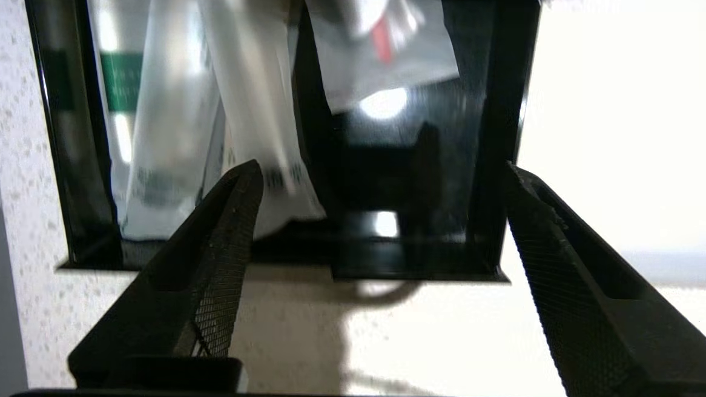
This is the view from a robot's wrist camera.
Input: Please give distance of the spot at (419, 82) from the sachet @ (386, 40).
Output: 2.8 cm
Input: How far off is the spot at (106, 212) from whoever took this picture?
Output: 20.0 cm
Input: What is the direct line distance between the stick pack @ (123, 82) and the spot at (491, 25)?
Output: 17.8 cm
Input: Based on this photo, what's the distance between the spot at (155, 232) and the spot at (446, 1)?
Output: 18.1 cm
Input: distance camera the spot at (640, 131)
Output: 22.8 cm
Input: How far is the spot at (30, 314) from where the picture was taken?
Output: 23.4 cm
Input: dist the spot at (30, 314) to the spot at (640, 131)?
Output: 37.9 cm
